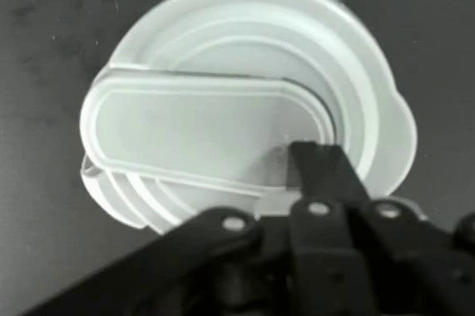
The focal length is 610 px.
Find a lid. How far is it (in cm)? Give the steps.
Position in the image: (244, 71)
Opposite edges: (81, 124), (389, 73)
Span in the image = sqrt((389 - 81)^2 + (124 - 73)^2) = 312 px
True span: about 9.1 cm
Distance = focal length * true span / span in the image = 610 * 9.1 / 312 = 17.8 cm
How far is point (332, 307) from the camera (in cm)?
9.0
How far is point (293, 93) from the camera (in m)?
0.175
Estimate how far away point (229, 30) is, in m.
0.174
